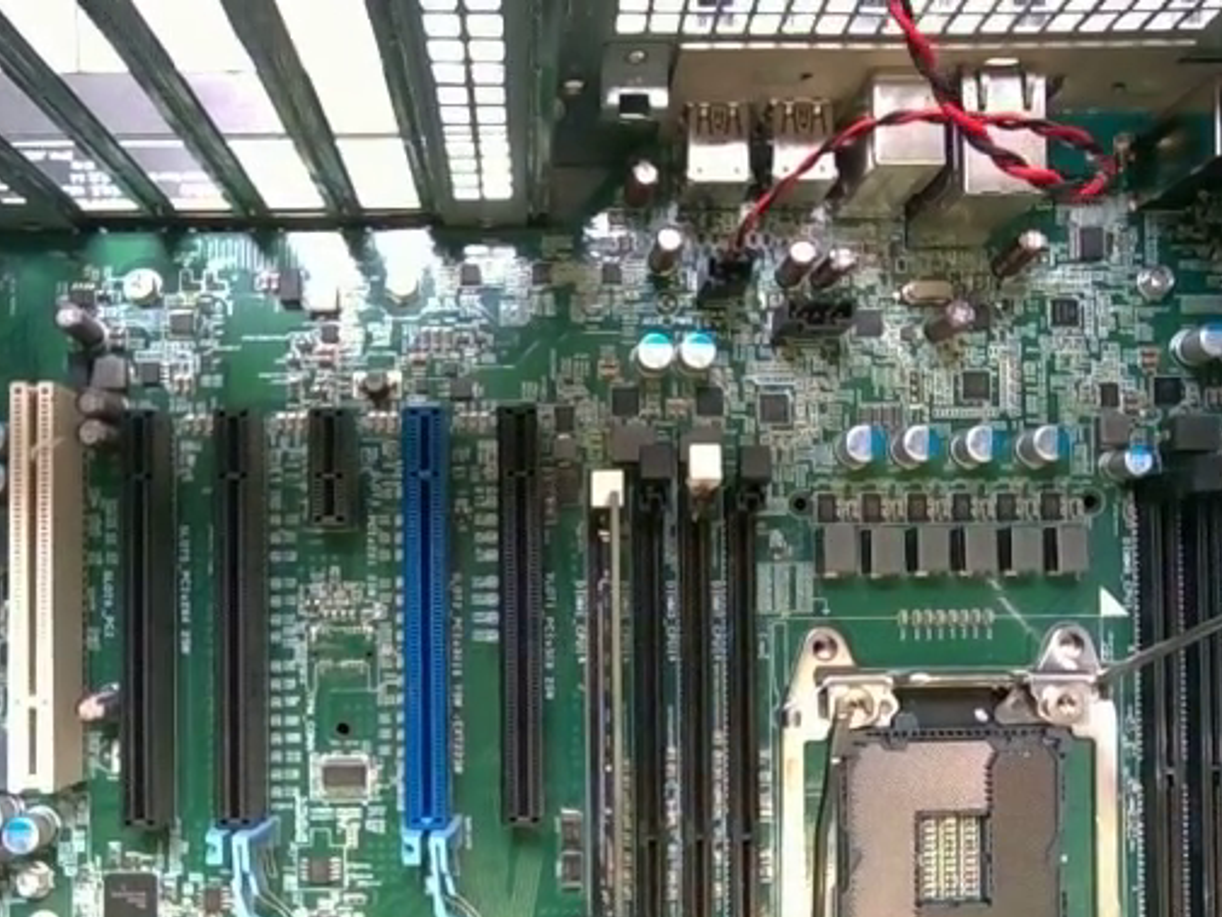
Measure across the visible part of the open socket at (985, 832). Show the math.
True size ~ 7.8 cm
Endpoints: (778, 818), (1118, 841)
Size in the image = sqrt((1118 - 778)**2 + (841 - 818)**2) = 341 px
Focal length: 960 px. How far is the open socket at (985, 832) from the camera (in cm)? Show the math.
Distance = focal length * true size / size in the image = 960 * 7.8 / 341 = 22.0 cm
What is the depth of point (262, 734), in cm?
20.9
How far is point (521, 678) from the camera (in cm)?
20.7
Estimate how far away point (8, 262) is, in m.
0.213
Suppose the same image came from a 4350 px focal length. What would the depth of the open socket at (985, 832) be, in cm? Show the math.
Distance = focal length * true size / size in the image = 4350 * 7.8 / 341 = 99.5 cm
